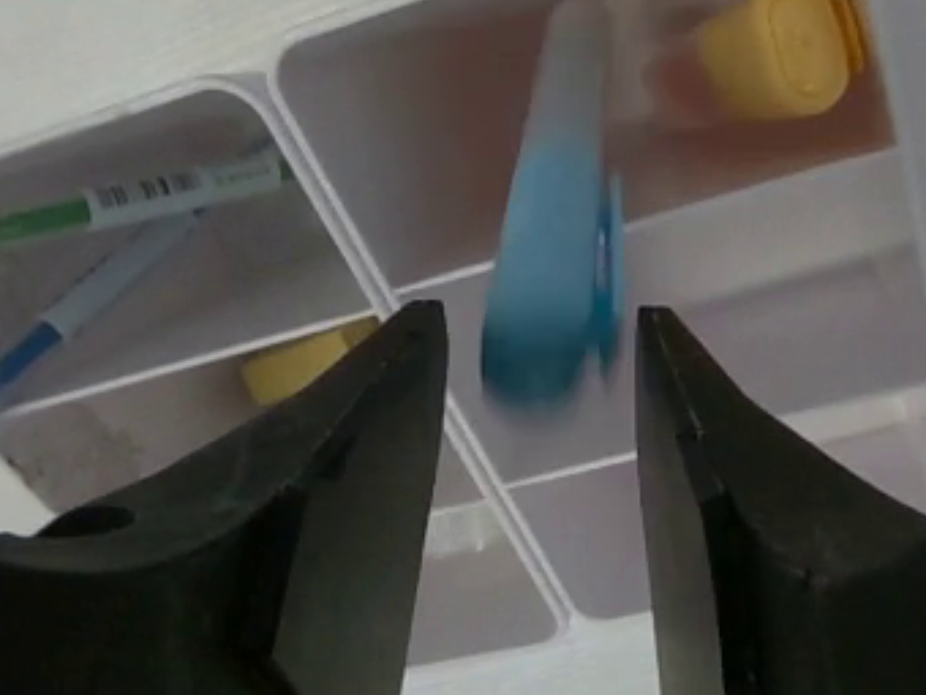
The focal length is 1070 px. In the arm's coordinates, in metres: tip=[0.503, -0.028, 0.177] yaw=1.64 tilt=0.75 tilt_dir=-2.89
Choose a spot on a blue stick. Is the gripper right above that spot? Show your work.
Blue stick: pixel (554, 216)
Spot straight below the gripper: (534, 331)
Gap right in the picture ≈ 0.000 m
Gap up in the picture ≈ 0.014 m
Picture right, in the arm's axes = (cos(yaw), sin(yaw)) = (cos(1.64), sin(1.64)) = (-0.069, 0.998)
Picture up, in the arm's axes = (-sin(yaw), cos(yaw)) = (-0.998, -0.069)
Move = gap right * picture right + gap up * picture up = 0.000 * (-0.069, 0.998) + 0.014 * (-0.998, -0.069) = (-0.014, -0.001) m
Goal = tip + move = (0.503, -0.028) + (-0.014, -0.001) = (0.489, -0.029) m
Distance to move = sqrt((-0.014)^2 + (-0.001)^2) = 0.014 m
Lined up (within 0.02 m)? 0.014 < 0.02, so yes
